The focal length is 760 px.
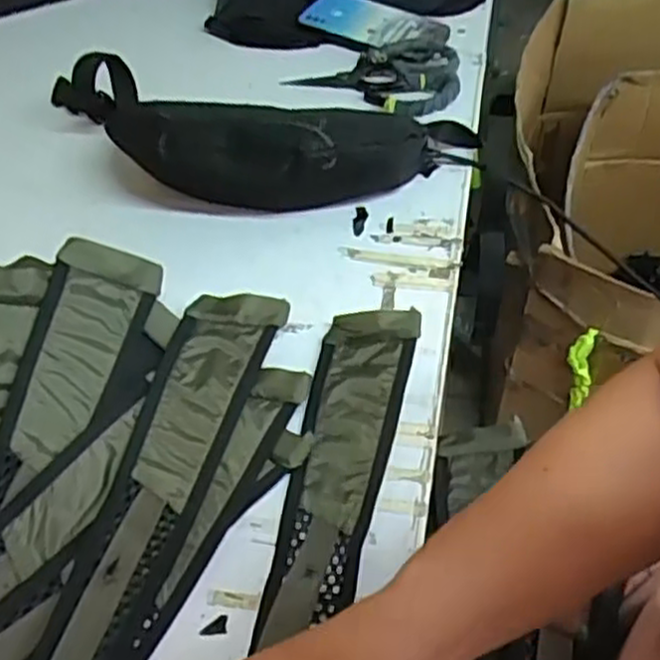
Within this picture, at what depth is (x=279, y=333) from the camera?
60.9 centimetres

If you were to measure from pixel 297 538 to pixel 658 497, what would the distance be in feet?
0.773

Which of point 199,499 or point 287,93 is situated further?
point 287,93

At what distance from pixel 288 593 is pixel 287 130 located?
37.9 cm

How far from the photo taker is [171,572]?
488 millimetres

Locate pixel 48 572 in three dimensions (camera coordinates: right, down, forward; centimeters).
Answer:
(-17.4, 15.0, 47.8)

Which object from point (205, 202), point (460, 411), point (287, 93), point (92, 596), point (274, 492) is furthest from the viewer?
point (460, 411)

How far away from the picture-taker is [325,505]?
509mm

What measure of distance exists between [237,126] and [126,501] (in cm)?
32.3

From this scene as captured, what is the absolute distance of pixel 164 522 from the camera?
50.0 centimetres

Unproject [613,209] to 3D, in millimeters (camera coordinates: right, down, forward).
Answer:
(521, -222, 1382)

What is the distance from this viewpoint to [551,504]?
1.163 feet

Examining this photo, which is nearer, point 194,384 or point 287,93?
point 194,384

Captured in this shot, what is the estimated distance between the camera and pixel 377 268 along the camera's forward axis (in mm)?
647

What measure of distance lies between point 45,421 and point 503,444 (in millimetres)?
351

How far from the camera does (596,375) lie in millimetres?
934

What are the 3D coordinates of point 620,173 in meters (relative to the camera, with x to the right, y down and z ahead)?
(0.511, -0.275, 1.322)

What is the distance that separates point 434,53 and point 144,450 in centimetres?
52.0

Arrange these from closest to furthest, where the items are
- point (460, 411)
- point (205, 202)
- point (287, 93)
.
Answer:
point (205, 202), point (287, 93), point (460, 411)

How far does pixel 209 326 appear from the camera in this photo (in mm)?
584

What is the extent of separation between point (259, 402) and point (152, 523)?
0.111 m

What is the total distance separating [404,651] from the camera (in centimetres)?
31.7

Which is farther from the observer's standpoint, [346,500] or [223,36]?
[223,36]
